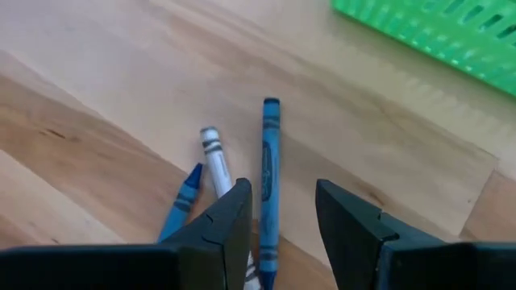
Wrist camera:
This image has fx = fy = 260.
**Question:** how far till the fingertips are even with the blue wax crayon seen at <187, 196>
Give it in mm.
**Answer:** 15 millimetres.

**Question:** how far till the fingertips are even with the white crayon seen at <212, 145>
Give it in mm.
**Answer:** 24 millimetres.

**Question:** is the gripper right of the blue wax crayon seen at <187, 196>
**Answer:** Yes.

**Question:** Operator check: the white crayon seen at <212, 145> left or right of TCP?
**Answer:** Left.

